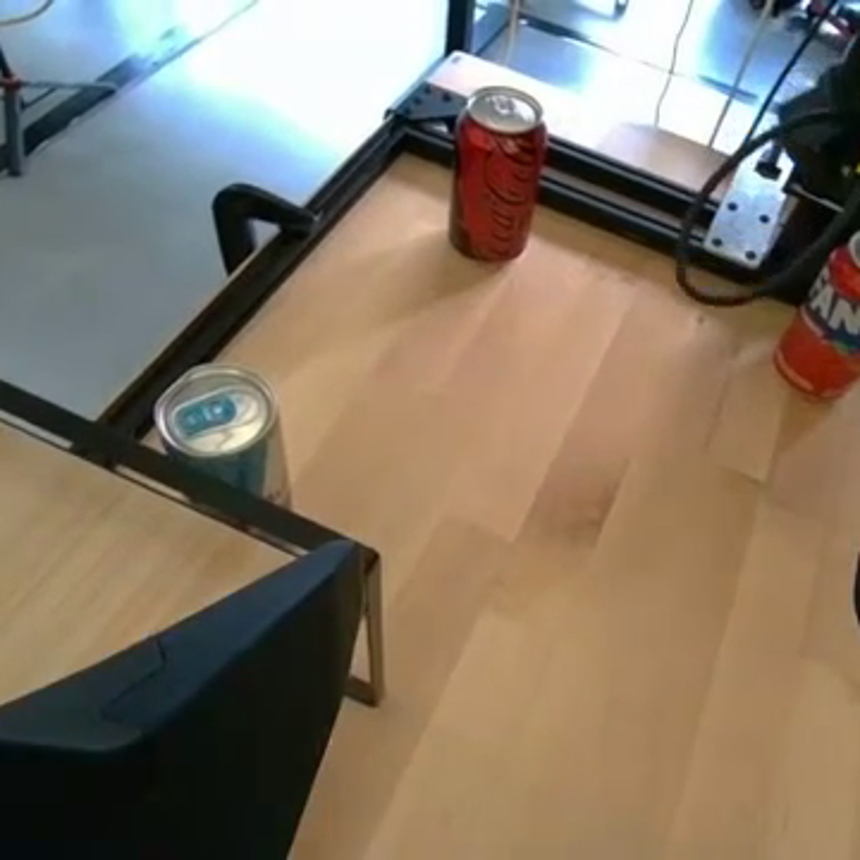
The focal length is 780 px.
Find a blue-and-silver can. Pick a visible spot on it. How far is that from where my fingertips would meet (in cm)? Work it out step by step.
Where the fingertips would meet: at (602, 573), depth: about 11.0 cm
Blue-and-silver can: at (218, 407), depth: about 35.4 cm
Ahead = object depth - fingertip depth = 35.4 - 11.0 = 24.4 cm
Right of the fingertips: about -15.3 cm
Down from the fingertips: about -3.3 cm
Total distance = sqrt(ahead^2 + right^2 + down^2) = sqrt(24.4^2 + (-15.3)^2 + (-3.3)^2) = 29.0 cm
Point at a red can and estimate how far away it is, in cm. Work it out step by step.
Location: (500, 132)
Edges: (492, 260), (505, 86)
Size in the image = sqrt((505 - 492)^2 + (260 - 86)^2) = 174 px
Real size: about 12.7 cm
Distance from the camera = focal length * real size / size in the image = 780 * 12.7 / 174 = 56.9 cm
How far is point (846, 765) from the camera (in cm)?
43.8
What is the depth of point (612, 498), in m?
0.52
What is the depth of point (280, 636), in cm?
8.0
